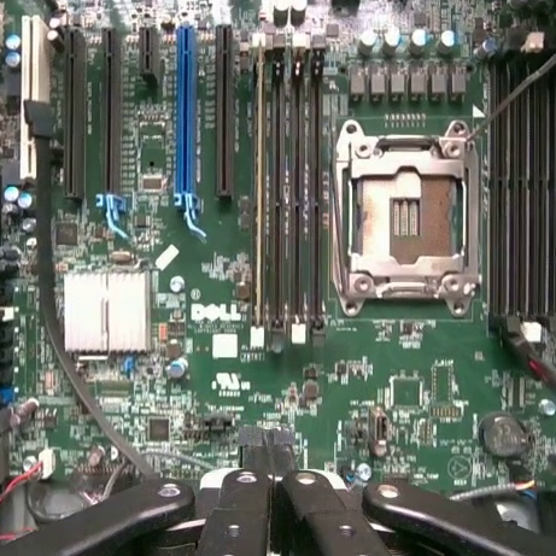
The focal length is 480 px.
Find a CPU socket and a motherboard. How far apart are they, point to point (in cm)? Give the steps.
CPU socket: at (404, 204), depth: about 24.9 cm
Motherboard: at (300, 247), depth: about 25.1 cm
Gap across the image: about 5.9 cm
Depth gap = 25.1 - 24.9 = 0.2 cm
Straight-line distance = sqrt(gap across the image^2 + depth gap^2) = sqrt(5.9^2 + 0.2^2) = 5.9 cm
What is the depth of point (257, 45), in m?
0.24
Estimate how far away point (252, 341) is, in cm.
24.2
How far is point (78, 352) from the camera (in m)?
0.26
